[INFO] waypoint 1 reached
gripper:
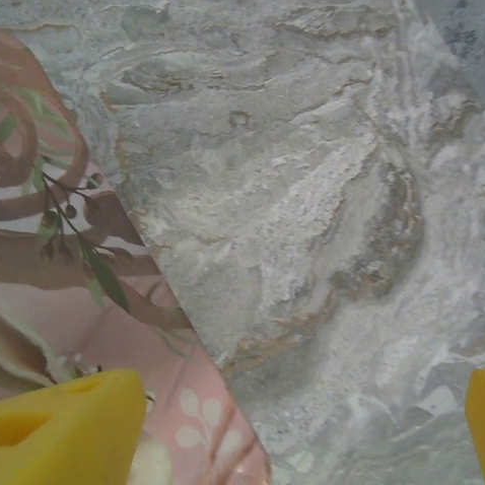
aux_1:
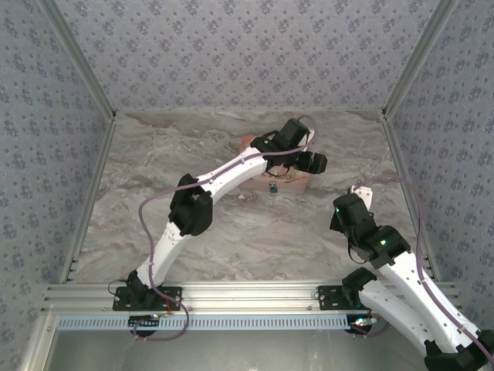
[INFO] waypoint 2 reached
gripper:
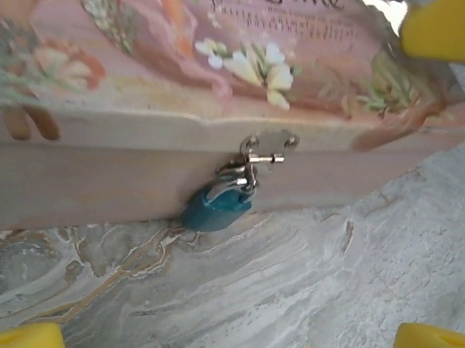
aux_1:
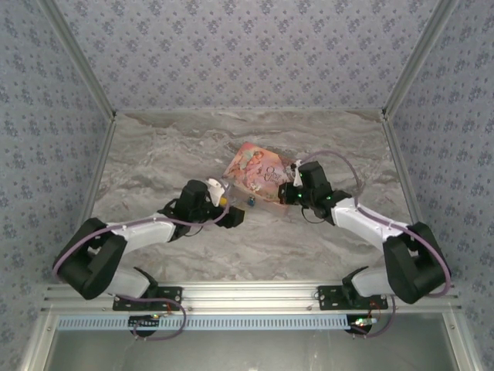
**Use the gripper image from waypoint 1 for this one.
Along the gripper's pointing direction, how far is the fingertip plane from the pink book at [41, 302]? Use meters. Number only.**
0.024

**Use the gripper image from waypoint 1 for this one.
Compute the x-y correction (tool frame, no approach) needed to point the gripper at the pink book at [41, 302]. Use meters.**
left 0.075; up 0.008

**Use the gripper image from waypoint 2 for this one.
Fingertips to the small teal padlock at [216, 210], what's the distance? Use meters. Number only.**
0.069

